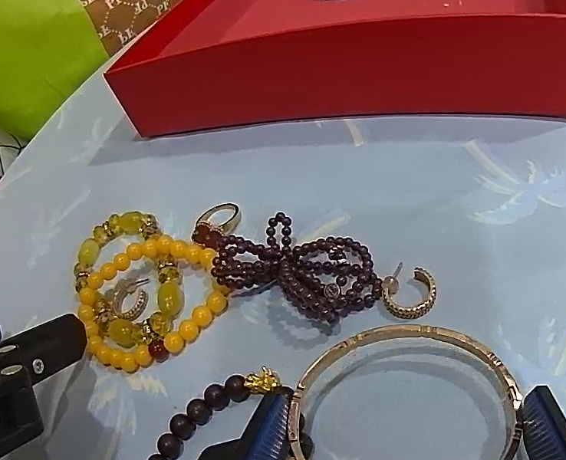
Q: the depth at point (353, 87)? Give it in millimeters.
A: approx. 207 mm
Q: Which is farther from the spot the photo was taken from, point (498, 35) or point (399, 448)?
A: point (498, 35)
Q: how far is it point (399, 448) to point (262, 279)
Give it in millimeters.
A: approx. 79 mm
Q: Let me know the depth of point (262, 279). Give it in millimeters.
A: approx. 174 mm
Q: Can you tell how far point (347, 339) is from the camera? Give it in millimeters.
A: approx. 145 mm
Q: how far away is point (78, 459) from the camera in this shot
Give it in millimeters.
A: approx. 157 mm
